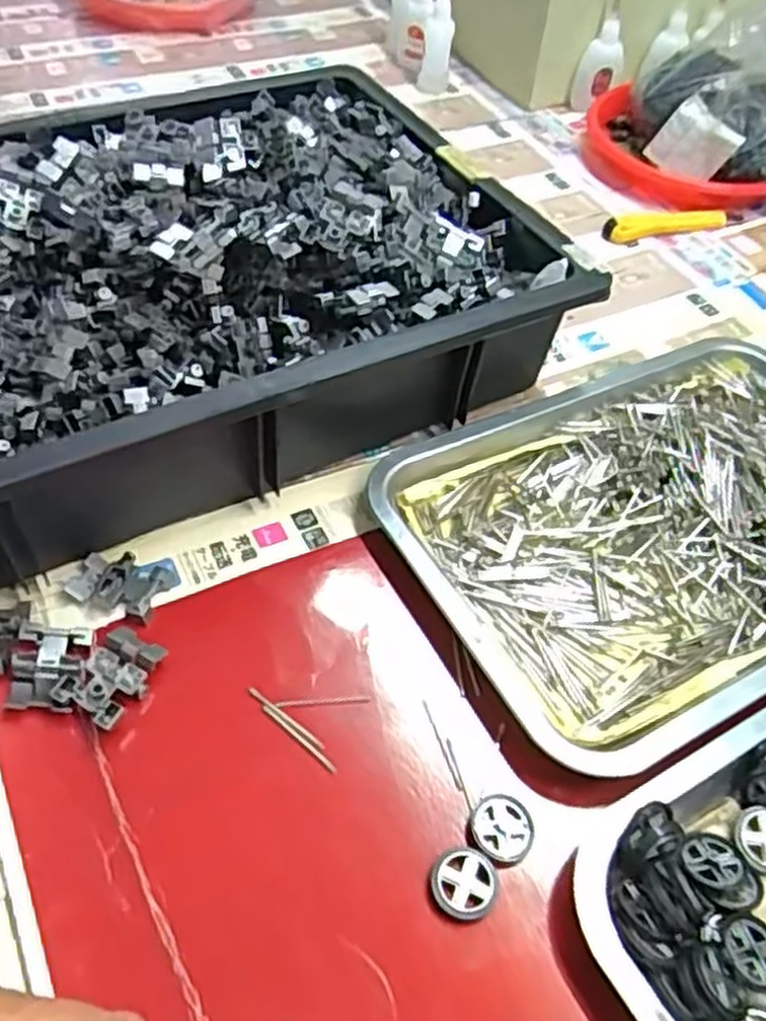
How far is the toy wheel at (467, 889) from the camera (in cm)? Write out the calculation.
Edges: (463, 847), (463, 922)
True size across the view ≈ 3.1 cm
Size in pixels = 922 - 847 = 75 px
Focal length ≈ 800 px
Depth = focal length × true size / size in pixels = 800 × 3.1 / 75 = 33.1 cm
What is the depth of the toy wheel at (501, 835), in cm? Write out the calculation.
Edges: (501, 794), (501, 867)
True size across the view ≈ 3.1 cm
Size in pixels = 867 - 794 = 73 px
Depth = focal length × true size / size in pixels = 800 × 3.1 / 73 = 34.0 cm
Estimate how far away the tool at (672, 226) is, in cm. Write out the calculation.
Edges: (601, 235), (727, 213)
True size across the view ≈ 10.5 cm
Size in pixels = √((727 - 601)² + (235 - 213)²) = 128 px
Depth = focal length × true size / size in pixels = 800 × 10.5 / 128 = 65.6 cm
